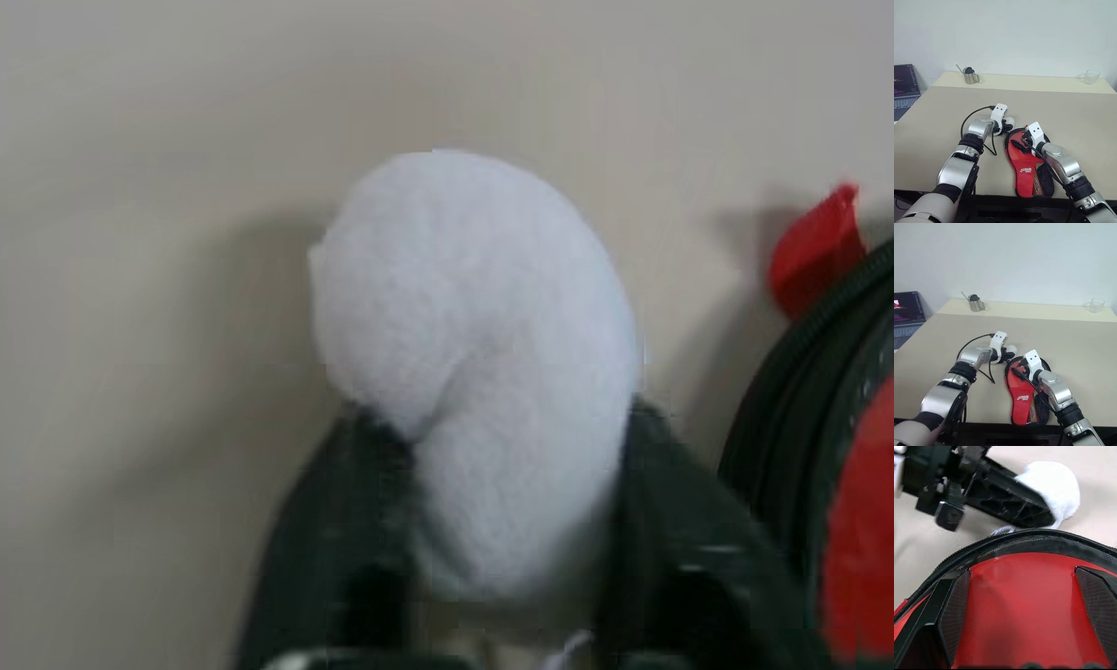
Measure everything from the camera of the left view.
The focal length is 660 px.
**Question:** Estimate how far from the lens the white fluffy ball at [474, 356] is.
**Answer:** Looks like 7.2 centimetres.

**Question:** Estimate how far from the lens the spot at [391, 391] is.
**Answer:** Looks like 7.3 centimetres.

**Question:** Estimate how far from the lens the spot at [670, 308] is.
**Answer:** Looks like 13.6 centimetres.

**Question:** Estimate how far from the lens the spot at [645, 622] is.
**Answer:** Looks like 6.3 centimetres.

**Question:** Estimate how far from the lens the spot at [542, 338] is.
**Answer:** Looks like 7.2 centimetres.

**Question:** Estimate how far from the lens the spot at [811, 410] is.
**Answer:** Looks like 9.9 centimetres.

